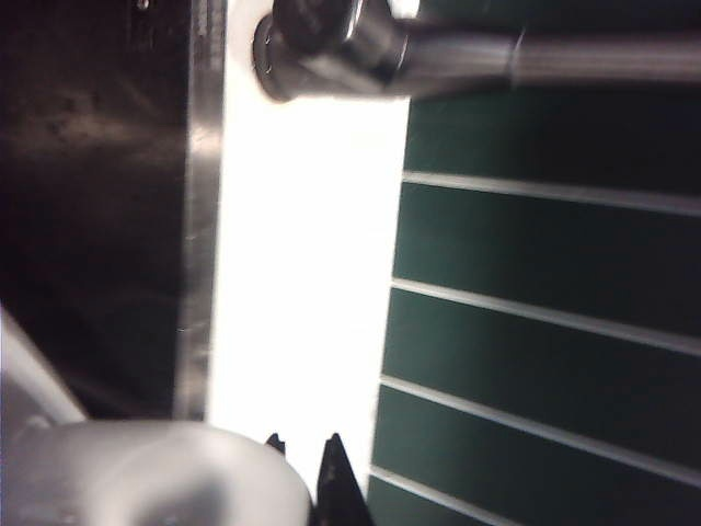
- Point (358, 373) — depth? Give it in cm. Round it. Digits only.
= 37
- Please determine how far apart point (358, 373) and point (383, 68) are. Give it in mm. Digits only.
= 220
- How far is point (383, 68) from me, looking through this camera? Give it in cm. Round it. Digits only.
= 25
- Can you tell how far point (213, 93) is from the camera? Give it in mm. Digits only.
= 251
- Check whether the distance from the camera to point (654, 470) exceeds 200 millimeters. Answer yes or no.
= yes
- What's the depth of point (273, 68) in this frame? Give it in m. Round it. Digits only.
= 0.29
